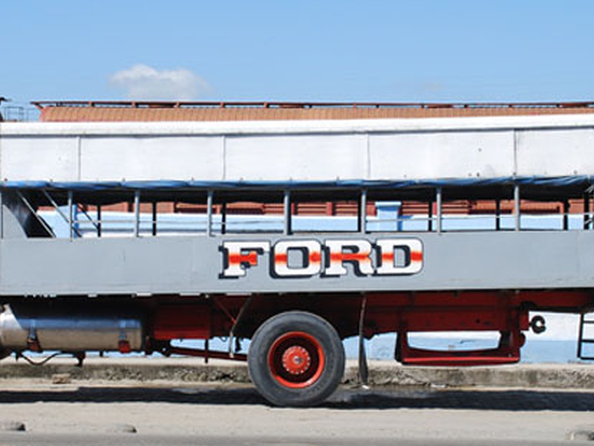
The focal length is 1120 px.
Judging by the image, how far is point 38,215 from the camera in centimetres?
1248

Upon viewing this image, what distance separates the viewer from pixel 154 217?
44.6 feet

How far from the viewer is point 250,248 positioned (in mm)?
12206

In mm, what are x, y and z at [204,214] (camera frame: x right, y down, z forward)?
(-1383, -129, 16606)

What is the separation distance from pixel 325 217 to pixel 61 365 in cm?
443

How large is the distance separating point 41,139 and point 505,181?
4.99m

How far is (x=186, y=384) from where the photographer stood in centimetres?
1508

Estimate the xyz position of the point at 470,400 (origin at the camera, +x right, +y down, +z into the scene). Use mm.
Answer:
(2097, 2144, 13582)

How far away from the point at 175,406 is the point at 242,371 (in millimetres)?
3597

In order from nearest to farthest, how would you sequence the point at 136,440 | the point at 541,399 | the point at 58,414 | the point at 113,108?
1. the point at 136,440
2. the point at 58,414
3. the point at 541,399
4. the point at 113,108

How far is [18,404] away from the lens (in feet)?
40.3

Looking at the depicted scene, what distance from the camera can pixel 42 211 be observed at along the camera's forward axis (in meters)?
12.9

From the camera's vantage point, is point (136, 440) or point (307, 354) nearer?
point (136, 440)

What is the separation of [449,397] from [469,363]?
149cm

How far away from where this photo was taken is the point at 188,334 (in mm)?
12839

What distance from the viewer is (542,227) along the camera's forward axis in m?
13.8

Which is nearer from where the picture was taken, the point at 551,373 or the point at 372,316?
the point at 372,316

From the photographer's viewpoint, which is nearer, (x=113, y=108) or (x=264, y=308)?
(x=264, y=308)

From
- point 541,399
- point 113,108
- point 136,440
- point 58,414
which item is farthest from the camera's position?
point 113,108

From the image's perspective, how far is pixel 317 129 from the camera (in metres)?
12.1

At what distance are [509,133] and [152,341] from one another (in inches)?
182

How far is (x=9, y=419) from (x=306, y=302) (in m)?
3.58

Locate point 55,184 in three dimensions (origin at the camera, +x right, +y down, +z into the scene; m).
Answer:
(-2.60, -0.42, 11.98)
